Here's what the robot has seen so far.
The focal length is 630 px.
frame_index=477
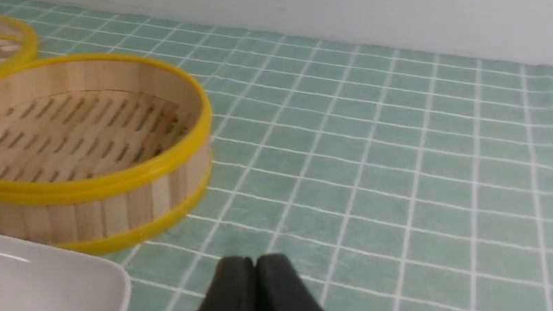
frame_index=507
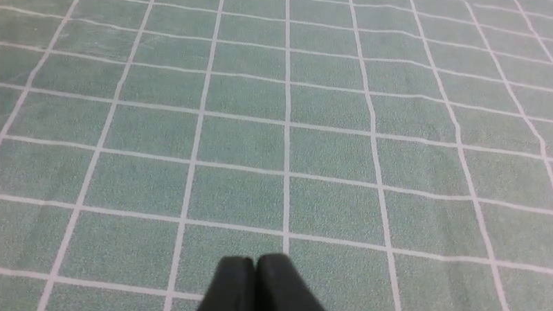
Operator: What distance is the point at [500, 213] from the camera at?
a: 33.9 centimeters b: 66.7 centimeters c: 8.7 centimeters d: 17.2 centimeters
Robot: a
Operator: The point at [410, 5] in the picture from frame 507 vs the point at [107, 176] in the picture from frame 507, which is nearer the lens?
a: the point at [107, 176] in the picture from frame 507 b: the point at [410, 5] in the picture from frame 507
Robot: a
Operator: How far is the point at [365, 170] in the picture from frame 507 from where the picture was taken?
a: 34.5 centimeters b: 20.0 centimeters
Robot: a
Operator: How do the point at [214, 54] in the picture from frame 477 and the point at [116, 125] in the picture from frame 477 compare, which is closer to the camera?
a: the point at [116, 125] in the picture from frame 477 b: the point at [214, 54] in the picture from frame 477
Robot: a
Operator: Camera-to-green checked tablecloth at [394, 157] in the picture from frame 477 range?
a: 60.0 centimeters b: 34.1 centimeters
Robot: a
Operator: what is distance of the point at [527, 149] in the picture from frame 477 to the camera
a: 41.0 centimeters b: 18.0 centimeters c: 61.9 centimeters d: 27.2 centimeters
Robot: c
